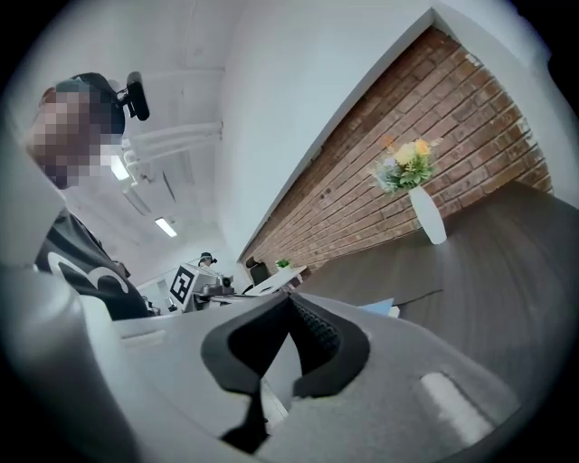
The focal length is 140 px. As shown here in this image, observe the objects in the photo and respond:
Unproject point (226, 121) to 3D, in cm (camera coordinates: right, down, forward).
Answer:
(-76.7, -128.0, 131.3)

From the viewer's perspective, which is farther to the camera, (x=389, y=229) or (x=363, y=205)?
(x=363, y=205)

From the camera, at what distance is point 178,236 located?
378.8 cm

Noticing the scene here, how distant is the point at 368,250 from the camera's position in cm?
73.1

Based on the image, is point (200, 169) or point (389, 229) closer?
point (389, 229)

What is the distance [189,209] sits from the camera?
310.3 centimetres

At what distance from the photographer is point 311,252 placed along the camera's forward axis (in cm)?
124.4

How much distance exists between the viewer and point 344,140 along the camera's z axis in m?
0.644

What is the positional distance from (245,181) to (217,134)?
86.7 cm

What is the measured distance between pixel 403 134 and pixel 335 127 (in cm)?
35.9

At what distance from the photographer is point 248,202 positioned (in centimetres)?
160.5

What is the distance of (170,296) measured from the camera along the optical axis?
0.580 feet

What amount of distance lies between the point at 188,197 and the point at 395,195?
3630mm

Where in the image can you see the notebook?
(381, 310)

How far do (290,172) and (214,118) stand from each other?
172.0cm

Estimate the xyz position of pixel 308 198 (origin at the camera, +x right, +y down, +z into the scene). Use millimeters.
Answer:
(139, -225, 1019)

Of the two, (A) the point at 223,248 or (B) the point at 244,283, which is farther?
(A) the point at 223,248

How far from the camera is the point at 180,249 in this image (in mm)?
3728
